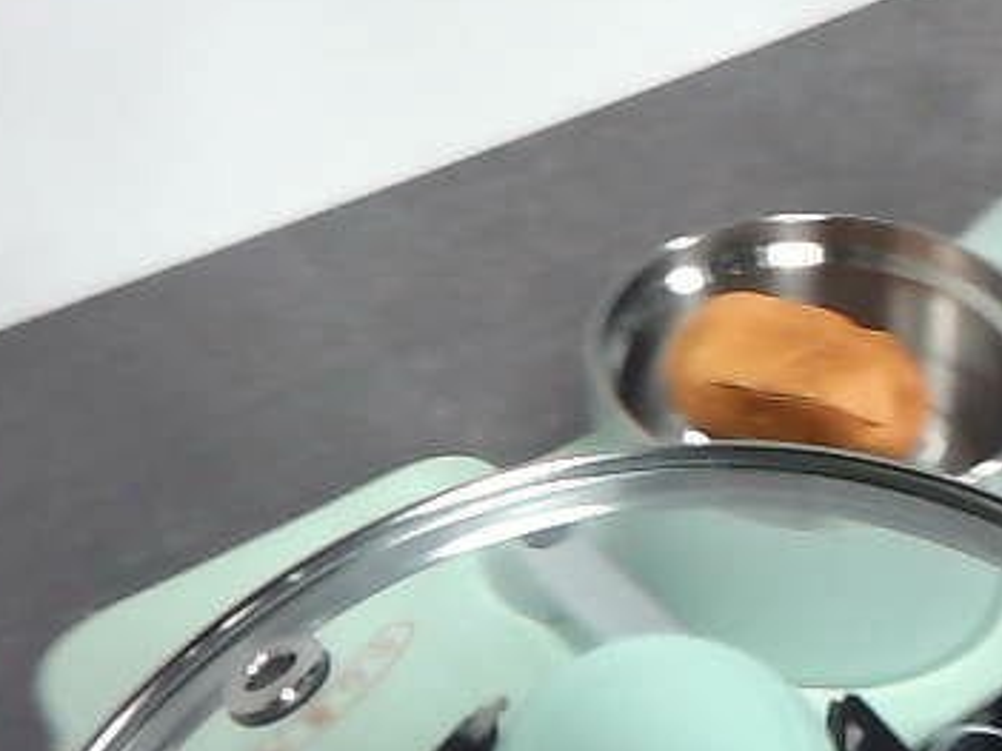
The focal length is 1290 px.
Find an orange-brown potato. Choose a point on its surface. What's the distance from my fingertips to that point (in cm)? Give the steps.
Where the fingertips would meet: at (674, 749), depth ≈ 12.3 cm
Orange-brown potato: at (766, 366), depth ≈ 43.4 cm
Forward = object depth − fingertip depth = 43.4 − 12.3 = 31.1 cm
Right of the fingertips ≈ 3.3 cm
Down from the fingertips ≈ -5.4 cm
Straight-line distance = √(forward² + right² + down²) = √(31.1² + 3.3² + (-5.4)²) = 31.7 cm
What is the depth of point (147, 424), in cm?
62.6
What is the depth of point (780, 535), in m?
0.20
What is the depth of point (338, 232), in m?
0.75
